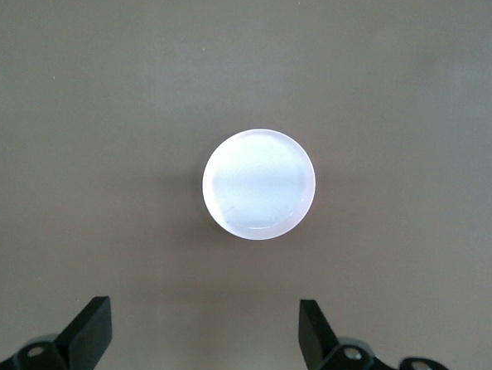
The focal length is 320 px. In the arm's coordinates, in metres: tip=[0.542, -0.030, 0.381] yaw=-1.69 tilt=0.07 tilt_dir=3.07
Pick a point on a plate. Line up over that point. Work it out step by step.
Plate: pixel (258, 175)
Spot straight below the gripper: (219, 183)
Gap right in the image ≈ 0.066 m
Gap up in the image ≈ 0.013 m
Image right, in the arm's axes = (cos(yaw), sin(yaw)) = (cos(-1.69), sin(-1.69)) = (-0.119, -0.993)
Image up, in the arm's axes = (-sin(yaw), cos(yaw)) = (0.993, -0.119)
Move = gap right × image right + gap up × image up = 0.066 × (-0.119, -0.993) + 0.013 × (0.993, -0.119) = (0.005, -0.067) m
Goal = tip + move = (0.542, -0.030) + (0.005, -0.067) = (0.547, -0.097) m
Distance to move = √(0.005² + (-0.067)²) = 0.067 m
Already lined up (within 0.02 m)? 0.067 ≥ 0.02, so no
